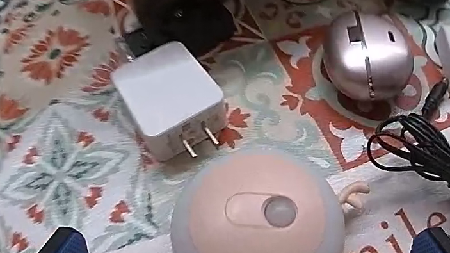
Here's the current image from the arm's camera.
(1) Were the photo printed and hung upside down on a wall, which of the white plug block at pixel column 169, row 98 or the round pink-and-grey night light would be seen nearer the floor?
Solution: The white plug block.
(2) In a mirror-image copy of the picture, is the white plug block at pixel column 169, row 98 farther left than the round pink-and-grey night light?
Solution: No.
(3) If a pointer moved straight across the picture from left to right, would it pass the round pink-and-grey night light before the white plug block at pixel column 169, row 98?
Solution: No.
